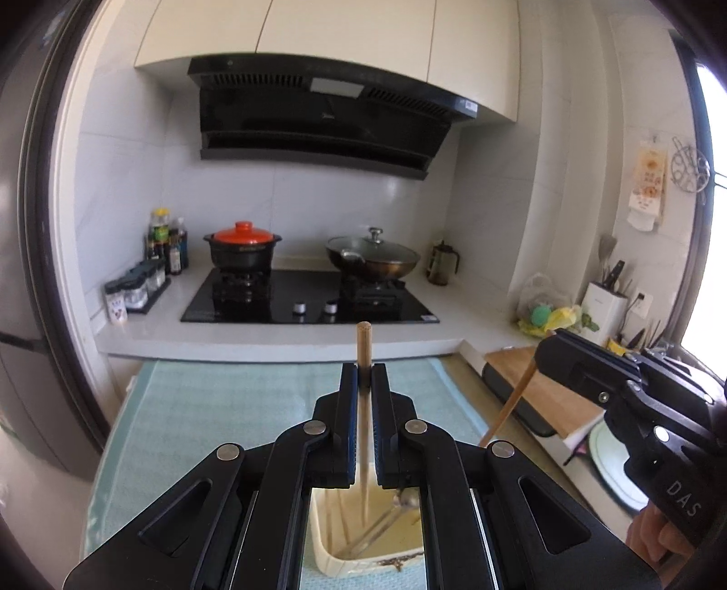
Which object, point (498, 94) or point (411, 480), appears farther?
point (498, 94)

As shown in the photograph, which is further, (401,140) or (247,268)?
(401,140)

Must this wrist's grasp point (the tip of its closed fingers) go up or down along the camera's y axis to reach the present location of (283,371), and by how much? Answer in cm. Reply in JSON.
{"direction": "down", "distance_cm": 12.9}

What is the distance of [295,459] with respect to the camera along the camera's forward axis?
6.3 centimetres

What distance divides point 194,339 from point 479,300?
0.97m

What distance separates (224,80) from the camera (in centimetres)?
54.9

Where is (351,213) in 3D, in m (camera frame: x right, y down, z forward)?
(-0.043, -0.360, 1.128)

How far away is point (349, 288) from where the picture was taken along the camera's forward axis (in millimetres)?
927

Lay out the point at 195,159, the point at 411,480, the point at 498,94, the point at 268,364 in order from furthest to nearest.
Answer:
1. the point at 195,159
2. the point at 498,94
3. the point at 268,364
4. the point at 411,480

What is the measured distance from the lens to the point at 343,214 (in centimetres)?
112.0

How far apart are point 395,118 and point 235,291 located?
2.576 ft

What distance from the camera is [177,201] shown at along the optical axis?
0.89 m

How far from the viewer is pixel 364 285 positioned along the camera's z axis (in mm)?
897

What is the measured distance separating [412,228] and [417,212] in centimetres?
7.5

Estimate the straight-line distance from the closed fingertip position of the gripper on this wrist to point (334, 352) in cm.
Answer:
54.7

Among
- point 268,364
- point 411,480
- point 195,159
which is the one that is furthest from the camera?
point 195,159

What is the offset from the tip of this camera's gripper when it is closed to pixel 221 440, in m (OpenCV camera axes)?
(-0.250, 0.215, 0.280)

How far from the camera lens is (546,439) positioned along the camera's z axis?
44.2 centimetres

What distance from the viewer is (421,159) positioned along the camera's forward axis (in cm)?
100.0

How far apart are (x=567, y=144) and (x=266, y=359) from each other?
3.980 ft

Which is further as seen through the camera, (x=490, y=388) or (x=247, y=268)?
(x=247, y=268)

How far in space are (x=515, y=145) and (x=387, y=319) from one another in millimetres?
772

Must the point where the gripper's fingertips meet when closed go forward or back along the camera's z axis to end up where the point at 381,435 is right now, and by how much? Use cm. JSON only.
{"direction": "back", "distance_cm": 5.5}

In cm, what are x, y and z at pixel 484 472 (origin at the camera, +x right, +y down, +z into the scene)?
(3.4, 4.8, 6.1)

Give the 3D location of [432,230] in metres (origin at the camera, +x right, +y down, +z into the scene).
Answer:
(0.329, -0.325, 1.250)

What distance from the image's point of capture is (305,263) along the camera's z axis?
3.744 ft

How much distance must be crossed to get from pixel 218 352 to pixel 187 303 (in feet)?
0.83
